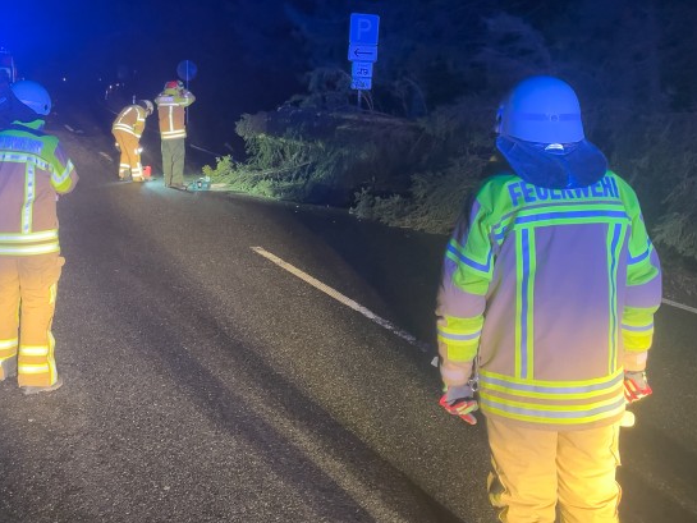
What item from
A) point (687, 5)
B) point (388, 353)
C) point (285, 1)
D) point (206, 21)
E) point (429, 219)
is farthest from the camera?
point (206, 21)

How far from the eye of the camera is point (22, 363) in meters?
5.90

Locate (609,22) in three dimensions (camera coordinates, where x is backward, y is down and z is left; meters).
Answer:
(-18.45, -4.53, -4.92)

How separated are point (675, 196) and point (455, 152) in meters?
4.47

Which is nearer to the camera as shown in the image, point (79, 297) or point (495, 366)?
point (495, 366)

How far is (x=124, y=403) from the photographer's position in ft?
19.2

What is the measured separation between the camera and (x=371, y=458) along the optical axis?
5258 millimetres

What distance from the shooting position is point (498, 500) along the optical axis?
11.6 ft

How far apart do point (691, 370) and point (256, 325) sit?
3233 mm

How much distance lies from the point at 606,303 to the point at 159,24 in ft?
208

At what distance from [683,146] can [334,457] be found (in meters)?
7.28

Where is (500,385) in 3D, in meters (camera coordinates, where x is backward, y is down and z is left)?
(-3.44, 0.43, -0.53)

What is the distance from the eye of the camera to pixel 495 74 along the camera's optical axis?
16.4 m

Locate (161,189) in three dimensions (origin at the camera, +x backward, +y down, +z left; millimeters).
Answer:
(-15705, -1176, 3070)

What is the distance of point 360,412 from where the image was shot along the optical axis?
19.4ft

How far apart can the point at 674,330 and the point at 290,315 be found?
316 cm

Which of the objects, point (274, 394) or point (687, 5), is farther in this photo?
point (687, 5)

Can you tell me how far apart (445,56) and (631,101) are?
8.58 m

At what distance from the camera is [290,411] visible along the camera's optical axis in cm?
588

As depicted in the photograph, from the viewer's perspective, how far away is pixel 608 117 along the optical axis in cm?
1247

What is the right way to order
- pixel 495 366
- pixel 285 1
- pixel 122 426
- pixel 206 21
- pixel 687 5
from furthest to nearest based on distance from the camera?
pixel 206 21, pixel 285 1, pixel 687 5, pixel 122 426, pixel 495 366

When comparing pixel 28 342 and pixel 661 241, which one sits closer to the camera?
pixel 28 342

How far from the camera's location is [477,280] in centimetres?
331
